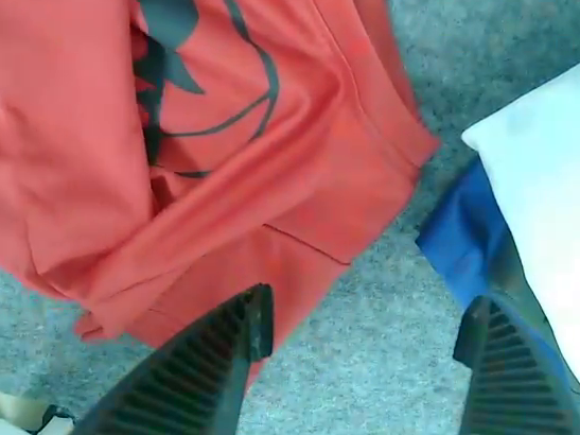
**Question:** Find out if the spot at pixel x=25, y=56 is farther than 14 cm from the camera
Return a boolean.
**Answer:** True

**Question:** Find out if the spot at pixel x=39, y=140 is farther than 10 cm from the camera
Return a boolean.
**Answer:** True

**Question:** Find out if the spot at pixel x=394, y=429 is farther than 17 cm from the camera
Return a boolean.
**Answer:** True

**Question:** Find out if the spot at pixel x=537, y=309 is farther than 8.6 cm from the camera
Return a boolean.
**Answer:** True

